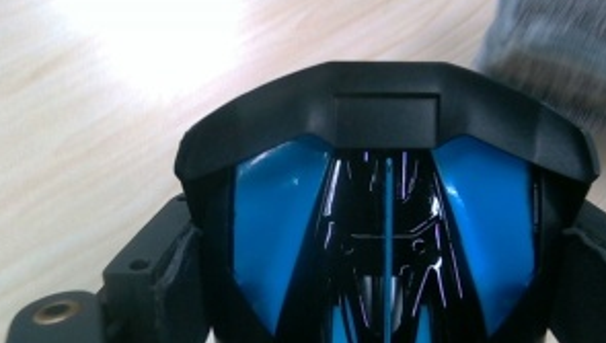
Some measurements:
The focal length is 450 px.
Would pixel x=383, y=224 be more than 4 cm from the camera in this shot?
Yes
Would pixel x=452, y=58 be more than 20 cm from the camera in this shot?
Yes
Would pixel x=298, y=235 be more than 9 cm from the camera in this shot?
No
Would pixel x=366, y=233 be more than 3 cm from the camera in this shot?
Yes
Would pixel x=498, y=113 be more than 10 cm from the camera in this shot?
No
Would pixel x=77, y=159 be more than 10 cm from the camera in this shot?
Yes
